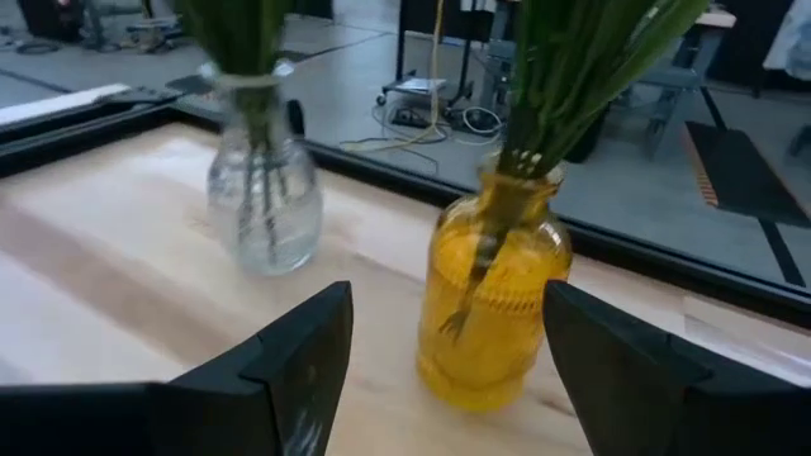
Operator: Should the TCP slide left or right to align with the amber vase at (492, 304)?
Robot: right
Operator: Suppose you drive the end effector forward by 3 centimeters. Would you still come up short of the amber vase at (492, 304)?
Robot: yes
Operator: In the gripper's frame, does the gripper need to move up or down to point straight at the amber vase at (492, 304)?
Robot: down
